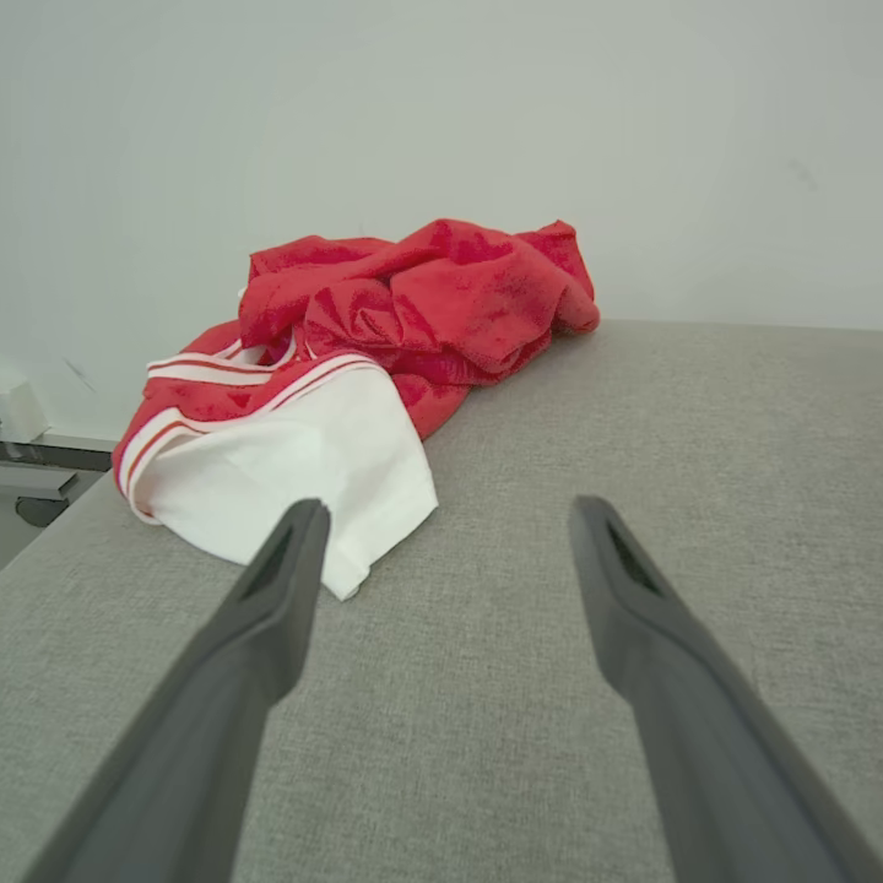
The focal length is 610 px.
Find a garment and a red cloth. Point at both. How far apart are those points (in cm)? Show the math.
Garment: pixel (294, 402), depth ~ 27.3 cm
Red cloth: pixel (448, 302), depth ~ 30.6 cm
Difference in the image plane ~ 8.7 cm
Depth difference = 30.6 - 27.3 = 3.3 cm
Straight-line distance = sqrt(difference in the image plane**2 + depth difference**2) = sqrt(8.7**2 + 3.3**2) = 9.3 cm
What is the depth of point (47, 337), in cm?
85.8
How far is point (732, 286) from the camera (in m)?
0.586
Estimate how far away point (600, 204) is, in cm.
58.0
